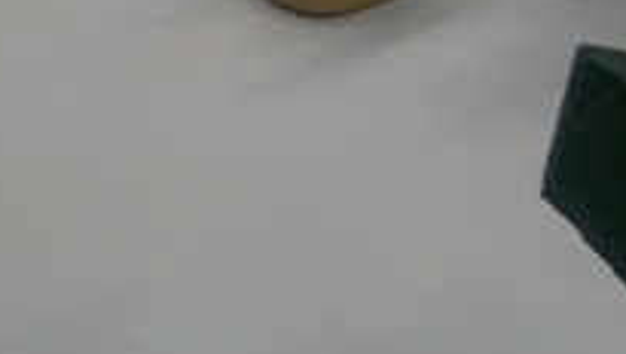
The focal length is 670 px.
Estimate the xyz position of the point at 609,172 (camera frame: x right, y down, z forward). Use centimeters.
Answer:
(3.6, -0.1, 9.2)

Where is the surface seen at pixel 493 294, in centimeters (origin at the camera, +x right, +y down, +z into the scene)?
(4.6, 3.1, 19.3)

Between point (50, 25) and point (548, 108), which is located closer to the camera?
point (548, 108)

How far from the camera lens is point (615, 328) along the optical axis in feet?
0.61

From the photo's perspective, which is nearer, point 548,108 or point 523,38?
point 548,108

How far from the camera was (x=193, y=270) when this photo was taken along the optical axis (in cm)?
19.1

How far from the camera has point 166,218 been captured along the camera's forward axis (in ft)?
0.68

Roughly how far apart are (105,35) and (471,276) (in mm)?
197

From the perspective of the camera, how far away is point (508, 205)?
0.22 m

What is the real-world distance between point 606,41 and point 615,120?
0.800 ft

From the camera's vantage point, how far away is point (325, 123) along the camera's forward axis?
0.25 m

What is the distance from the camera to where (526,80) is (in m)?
0.28

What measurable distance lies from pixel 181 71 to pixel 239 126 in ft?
0.16

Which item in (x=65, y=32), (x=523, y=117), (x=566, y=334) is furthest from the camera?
(x=65, y=32)

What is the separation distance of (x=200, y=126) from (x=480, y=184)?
0.10 meters

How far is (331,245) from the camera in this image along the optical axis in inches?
7.95

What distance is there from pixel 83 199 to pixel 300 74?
109 millimetres

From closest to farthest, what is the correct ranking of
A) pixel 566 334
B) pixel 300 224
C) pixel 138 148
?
1. pixel 566 334
2. pixel 300 224
3. pixel 138 148

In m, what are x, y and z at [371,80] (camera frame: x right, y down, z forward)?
(0.022, -0.039, 0.276)

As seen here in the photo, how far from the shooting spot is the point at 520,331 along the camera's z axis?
0.603ft

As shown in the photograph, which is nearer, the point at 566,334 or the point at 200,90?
the point at 566,334

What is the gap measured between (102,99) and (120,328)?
11.4 centimetres

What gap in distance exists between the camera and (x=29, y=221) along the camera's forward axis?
20.0cm
